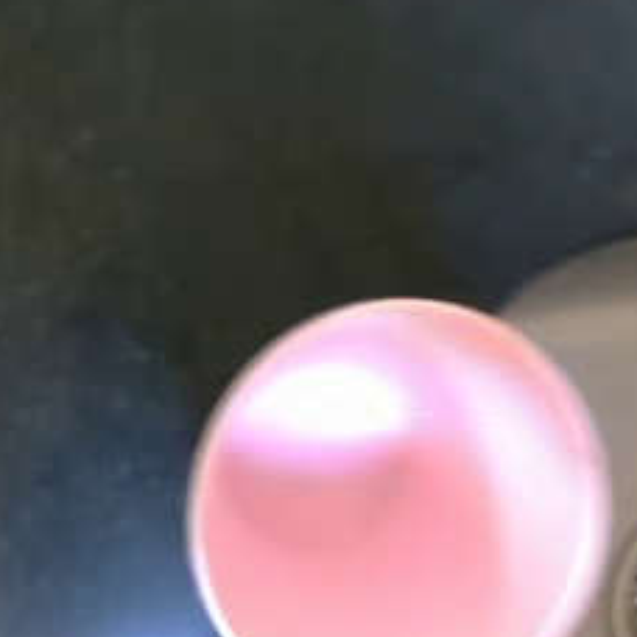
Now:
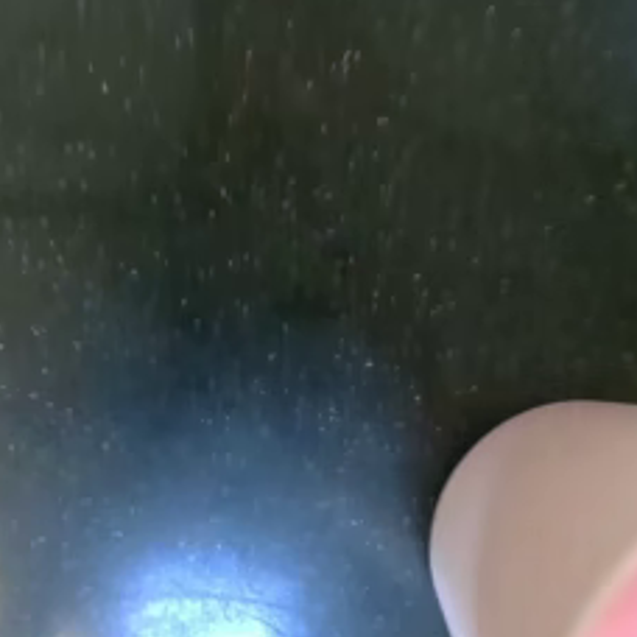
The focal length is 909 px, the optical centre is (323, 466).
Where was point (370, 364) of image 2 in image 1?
[142, 354]
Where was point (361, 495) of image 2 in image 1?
[155, 456]
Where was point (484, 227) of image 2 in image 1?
[211, 241]
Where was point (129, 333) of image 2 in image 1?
out of view
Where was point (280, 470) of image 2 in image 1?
[87, 444]
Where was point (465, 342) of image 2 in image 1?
[213, 327]
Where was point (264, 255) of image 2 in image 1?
[45, 284]
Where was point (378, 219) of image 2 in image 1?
[128, 246]
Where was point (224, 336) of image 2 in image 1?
[25, 348]
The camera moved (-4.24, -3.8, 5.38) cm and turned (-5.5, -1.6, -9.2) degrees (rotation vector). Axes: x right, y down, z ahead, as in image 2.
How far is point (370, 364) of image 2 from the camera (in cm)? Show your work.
Same point in image 1: (142, 354)
Lens distortion: small
With the camera's turn undone = (142, 354) rotated by (5.5, 1.6, 9.2) degrees = (193, 239)
Shift in x = 193 - 370 = -177 px
Pixels from centre = 193 - 323 = -130 px
Depth = (focal length · move right - pixels from centre · move ahead) / shift = (909 · (-4.24) - (-130) · 5.38) / (-177) = (-3854.16 - (-699.4)) / (-177) = -3154.76 / (-177) = 17.8 cm
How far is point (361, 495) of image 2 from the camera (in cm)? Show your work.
Same point in image 1: (155, 456)
Lens distortion: small
With the camera's turn undone = (155, 456) rotated by (5.5, 1.6, 9.2) degrees = (191, 344)
Shift in x = 191 - 361 = -170 px
Pixels from centre = 191 - 323 = -132 px
Depth = (focal length · move right - pixels from centre · move ahead) / shift = (909 · (-4.24) - (-132) · 5.38) / (-170) = (-3854.16 - (-710.16)) / (-170) = -3144 / (-170) = 18.5 cm
